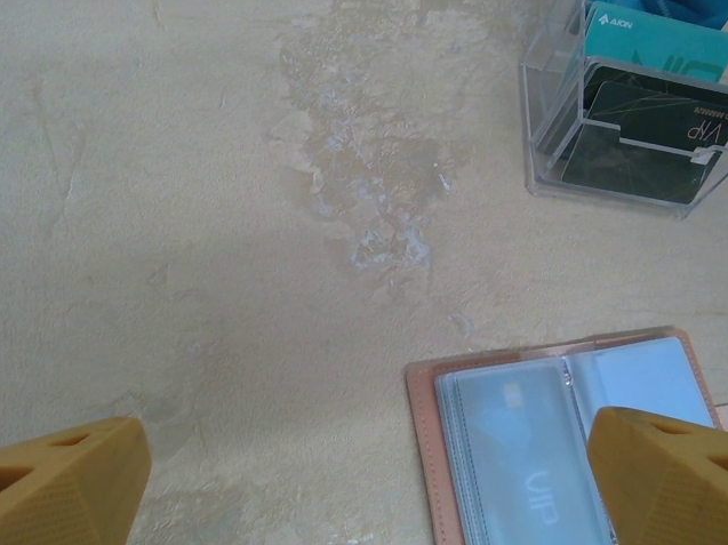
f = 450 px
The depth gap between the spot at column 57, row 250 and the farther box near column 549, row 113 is 0.060 m.
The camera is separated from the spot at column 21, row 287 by 0.186 m.
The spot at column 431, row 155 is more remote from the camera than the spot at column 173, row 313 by 0.053 m.
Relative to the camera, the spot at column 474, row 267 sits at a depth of 0.233 m.
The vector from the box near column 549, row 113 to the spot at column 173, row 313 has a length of 0.227 m.
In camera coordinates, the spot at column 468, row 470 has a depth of 0.190 m.
